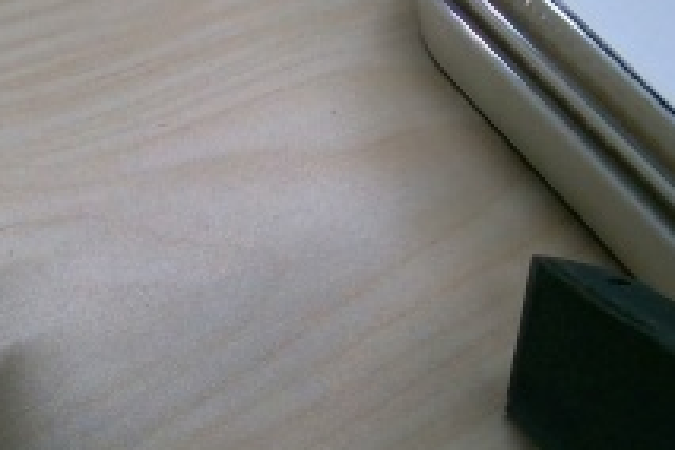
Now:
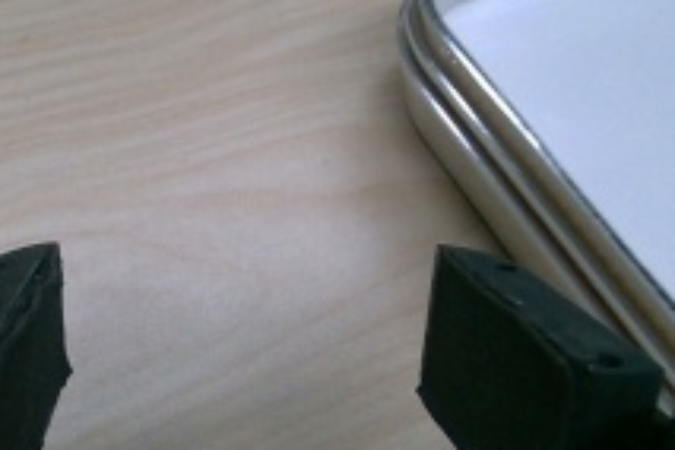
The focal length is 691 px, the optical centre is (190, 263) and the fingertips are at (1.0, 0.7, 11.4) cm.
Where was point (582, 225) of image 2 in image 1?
out of view
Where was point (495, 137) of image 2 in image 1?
[553, 61]
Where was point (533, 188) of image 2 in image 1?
[609, 118]
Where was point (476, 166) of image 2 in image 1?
[528, 101]
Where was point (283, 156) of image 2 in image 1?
[282, 110]
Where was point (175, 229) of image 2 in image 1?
[160, 207]
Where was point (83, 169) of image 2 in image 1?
[43, 144]
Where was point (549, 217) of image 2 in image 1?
[633, 151]
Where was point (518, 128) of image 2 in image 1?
[589, 46]
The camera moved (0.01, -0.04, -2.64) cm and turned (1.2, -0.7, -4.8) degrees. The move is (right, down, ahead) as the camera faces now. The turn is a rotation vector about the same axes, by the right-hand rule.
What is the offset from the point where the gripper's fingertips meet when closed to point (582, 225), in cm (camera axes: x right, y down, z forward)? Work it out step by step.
In image 1: out of view, so can't triangulate
Depth ≈ 12.1 cm
Right of the camera = (x − centre x) × depth / focal length = (582 − 190) × 12.1 / 691 = 6.9 cm
Down from the camera = (y − centre y) × depth / focal length = (225 − 263) × 12.1 / 691 = -0.7 cm
From the fingertips = (right, down, depth) − fingertips = (6.9, -0.7, 12.1) − (1.0, 0.7, 11.4) = (5.9, -1.4, 0.7) cm
Between the fingers? no
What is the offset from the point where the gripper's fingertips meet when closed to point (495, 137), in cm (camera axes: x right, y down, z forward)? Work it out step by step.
In image 1: (553, 61)
Lens distortion: small
With the camera's turn undone = (553, 61) rotated by (-1.2, 0.7, 4.8) degrees = (577, 107)
Disparity in x = 577 − 495 = 82 px
Pixels from centre = 577 − 190 = 387 px
Depth = (focal length × move right − pixels from centre × move ahead) / disparity = (691 × 0.01 − 387 × (-2.64)) / 82 = (6.91 − (-1021.68)) / 82 = 1028.59 / 82 = 12.5 cm
Right of the camera = (x − centre x) × depth / focal length = (495 − 190) × 12.5 / 691 = 5.5 cm
Down from the camera = (y − centre y) × depth / focal length = (137 − 263) × 12.5 / 691 = -2.3 cm
From the fingertips = (right, down, depth) − fingertips = (5.5, -2.3, 12.5) − (1.0, 0.7, 11.4) = (4.5, -3.0, 1.1) cm
Between the fingers? no
